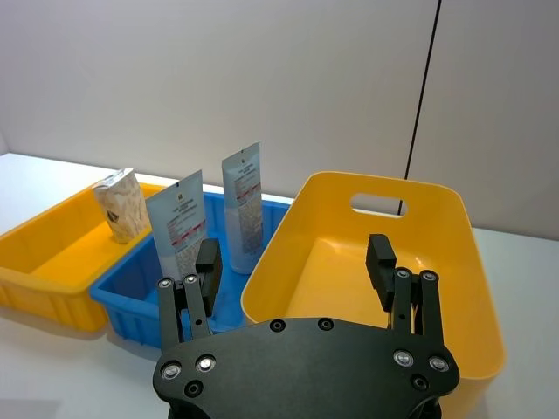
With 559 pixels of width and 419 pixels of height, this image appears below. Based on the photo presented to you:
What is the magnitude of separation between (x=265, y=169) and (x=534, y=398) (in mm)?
469

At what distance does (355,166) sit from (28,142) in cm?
76.8

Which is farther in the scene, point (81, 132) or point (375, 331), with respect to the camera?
point (81, 132)

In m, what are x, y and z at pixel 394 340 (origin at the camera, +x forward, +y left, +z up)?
(0.110, -0.037, -0.043)

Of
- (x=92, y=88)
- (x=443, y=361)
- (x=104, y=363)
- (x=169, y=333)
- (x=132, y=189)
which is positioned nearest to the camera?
(x=443, y=361)

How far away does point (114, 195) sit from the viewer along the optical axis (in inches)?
18.14

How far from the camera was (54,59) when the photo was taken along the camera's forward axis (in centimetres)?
66.4

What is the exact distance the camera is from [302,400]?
0.305 feet

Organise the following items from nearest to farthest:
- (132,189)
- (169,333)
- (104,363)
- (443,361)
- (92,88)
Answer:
(443,361) < (169,333) < (104,363) < (132,189) < (92,88)

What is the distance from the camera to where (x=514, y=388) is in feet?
1.073

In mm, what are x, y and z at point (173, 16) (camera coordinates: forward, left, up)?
(533, 168, 300)

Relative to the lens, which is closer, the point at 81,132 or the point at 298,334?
the point at 298,334

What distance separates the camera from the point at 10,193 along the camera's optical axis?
2.223ft

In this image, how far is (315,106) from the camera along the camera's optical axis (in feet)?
1.735

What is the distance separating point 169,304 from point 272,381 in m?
0.060

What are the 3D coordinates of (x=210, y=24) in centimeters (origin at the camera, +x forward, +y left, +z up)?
(51.9, 10.8, 27.8)

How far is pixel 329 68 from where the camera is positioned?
0.493m

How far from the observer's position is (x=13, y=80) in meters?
0.727

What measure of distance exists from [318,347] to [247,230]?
1.067ft

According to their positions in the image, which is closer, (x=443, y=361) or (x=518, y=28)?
(x=443, y=361)

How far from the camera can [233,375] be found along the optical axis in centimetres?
10.1

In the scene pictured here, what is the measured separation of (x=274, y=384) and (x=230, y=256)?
0.356 m

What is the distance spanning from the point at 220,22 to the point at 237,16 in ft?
0.098
